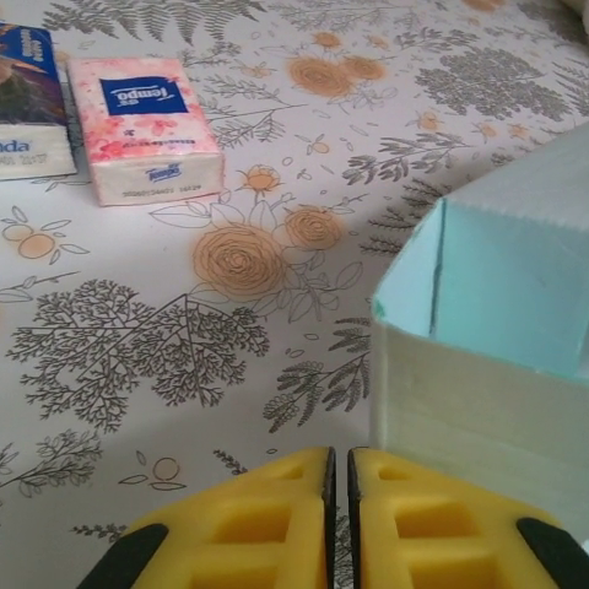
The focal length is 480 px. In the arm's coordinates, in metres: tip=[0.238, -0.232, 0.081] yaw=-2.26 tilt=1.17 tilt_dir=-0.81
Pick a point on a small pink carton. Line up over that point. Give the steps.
Small pink carton: pixel (152, 152)
Spot straight below the gripper: (282, 548)
Offset right in the picture: about -0.067 m
Offset up in the picture: about 0.134 m
Picture right, in the arm's axes = (cos(yaw), sin(yaw)) = (cos(-2.26), sin(-2.26)) = (-0.636, -0.772)
Picture up, in the arm's axes = (-sin(yaw), cos(yaw)) = (0.772, -0.636)
Move = offset right * picture right + offset up * picture up = -0.067 * (-0.636, -0.772) + 0.134 * (0.772, -0.636) = (0.146, -0.034) m
Target = tip + move = (0.238, -0.232) + (0.146, -0.034) = (0.384, -0.266) m
Length of the move = sqrt(0.146^2 + (-0.034)^2) = 0.150 m
Lined up before the move (within 0.02 m)? 0.150 >= 0.02, so no
